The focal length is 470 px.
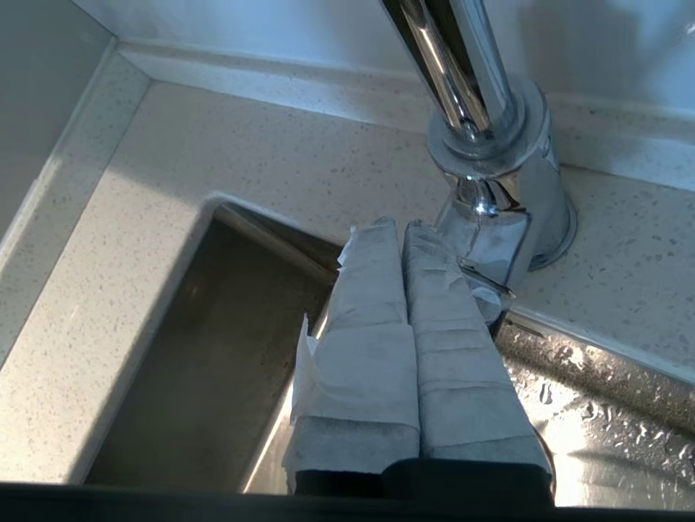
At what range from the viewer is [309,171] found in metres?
0.372

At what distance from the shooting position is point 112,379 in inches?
15.57

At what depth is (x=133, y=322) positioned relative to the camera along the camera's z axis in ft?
1.336

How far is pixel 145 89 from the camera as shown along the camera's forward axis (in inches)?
20.04

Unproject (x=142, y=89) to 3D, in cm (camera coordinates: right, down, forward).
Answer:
(-22.3, -18.6, 50.7)

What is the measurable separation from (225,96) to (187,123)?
0.156 ft

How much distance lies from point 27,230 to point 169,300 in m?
0.180

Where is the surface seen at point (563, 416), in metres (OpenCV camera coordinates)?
(0.193, 0.139, 0.414)

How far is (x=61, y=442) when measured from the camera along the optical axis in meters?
0.395

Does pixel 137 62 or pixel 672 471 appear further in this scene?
pixel 137 62

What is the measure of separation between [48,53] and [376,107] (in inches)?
13.40

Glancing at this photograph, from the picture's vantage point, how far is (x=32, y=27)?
437mm

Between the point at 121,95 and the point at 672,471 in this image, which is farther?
the point at 121,95

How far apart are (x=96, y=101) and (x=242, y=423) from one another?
0.375 meters

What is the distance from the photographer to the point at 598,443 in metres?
0.396

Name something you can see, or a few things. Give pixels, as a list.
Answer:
- lever (491, 282)

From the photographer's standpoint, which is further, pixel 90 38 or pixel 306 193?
pixel 90 38

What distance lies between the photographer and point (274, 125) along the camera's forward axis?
0.404 metres
